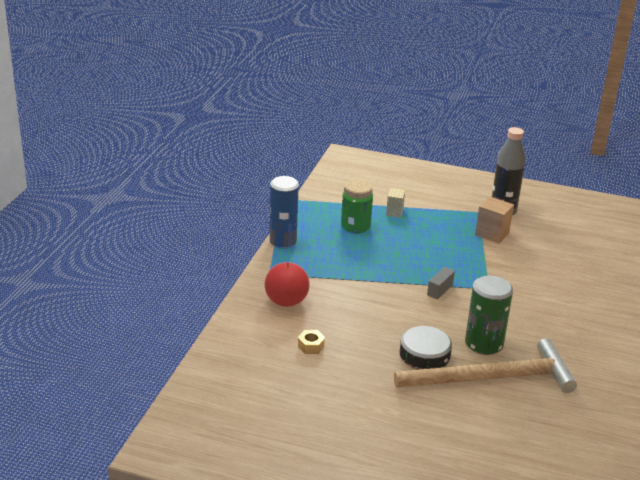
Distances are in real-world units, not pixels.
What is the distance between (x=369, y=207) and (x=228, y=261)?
4.126 feet

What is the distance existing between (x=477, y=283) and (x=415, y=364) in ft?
0.55

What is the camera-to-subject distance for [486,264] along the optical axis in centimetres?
199.3

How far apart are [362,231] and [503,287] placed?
0.42 metres

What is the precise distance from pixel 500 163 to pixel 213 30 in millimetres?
3019

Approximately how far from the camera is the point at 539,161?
389.1 cm

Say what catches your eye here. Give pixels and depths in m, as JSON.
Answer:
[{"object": "block", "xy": [440, 283], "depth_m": 1.873}, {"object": "can", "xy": [488, 315], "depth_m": 1.709}]

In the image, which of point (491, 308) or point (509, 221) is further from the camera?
point (509, 221)

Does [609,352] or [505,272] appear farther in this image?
[505,272]

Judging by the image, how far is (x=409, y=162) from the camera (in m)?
2.33

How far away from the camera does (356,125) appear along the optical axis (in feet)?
13.40

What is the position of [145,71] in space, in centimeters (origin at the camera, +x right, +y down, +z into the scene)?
(-74.2, -71.6, 443.9)

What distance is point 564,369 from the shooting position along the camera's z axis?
169.1cm

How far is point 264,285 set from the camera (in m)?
1.84

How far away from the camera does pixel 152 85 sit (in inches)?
170.08

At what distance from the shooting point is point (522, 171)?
6.913 ft

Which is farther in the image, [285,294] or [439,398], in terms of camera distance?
[285,294]

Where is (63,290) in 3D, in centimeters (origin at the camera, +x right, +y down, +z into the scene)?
(-75.3, 14.8, 306.3)
